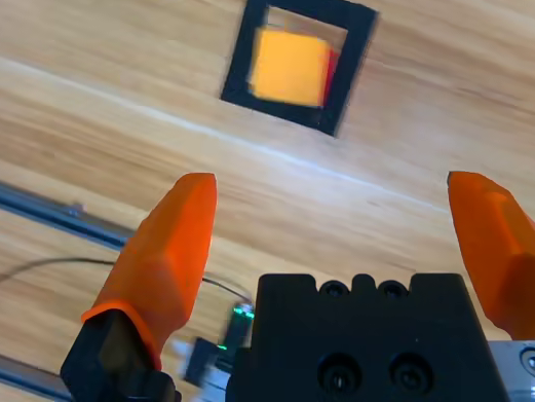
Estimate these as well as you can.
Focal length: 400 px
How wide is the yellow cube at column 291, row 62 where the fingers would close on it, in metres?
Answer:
I'd estimate 0.045 metres.
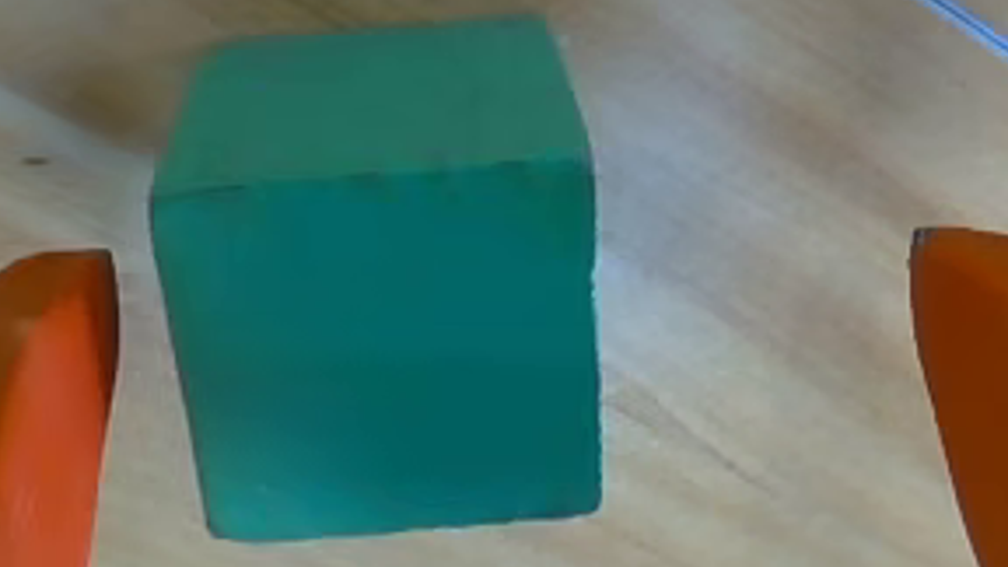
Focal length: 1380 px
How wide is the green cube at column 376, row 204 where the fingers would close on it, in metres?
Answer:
I'd estimate 0.039 metres.
